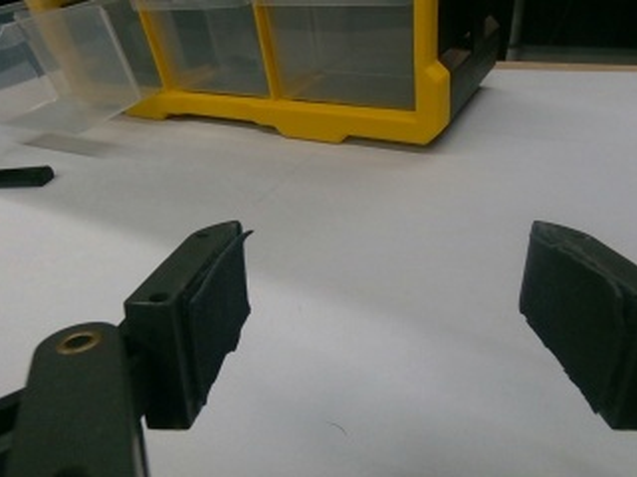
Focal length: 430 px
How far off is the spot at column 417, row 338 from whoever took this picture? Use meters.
0.163
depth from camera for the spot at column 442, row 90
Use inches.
10.0
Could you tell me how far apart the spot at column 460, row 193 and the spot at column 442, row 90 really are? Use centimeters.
6.5
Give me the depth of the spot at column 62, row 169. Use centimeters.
34.4
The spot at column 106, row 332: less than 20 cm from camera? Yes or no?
Yes
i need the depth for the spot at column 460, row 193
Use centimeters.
23.9
